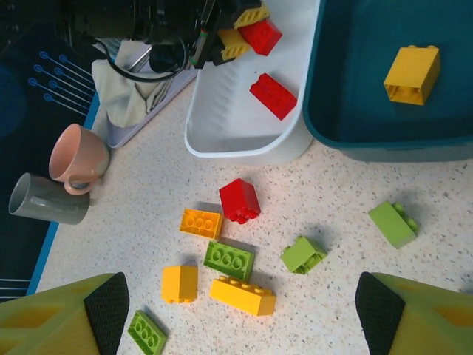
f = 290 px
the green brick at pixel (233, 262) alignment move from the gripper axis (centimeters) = left 1, then down 16
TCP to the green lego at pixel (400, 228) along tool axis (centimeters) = 12
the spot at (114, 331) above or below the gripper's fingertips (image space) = below
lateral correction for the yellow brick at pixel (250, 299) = right
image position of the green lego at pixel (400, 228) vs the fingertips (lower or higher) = higher
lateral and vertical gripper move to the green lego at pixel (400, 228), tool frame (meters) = right 0.13, then down 0.06
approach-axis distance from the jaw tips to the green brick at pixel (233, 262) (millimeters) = 187
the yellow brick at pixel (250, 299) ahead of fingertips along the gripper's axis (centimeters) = 13
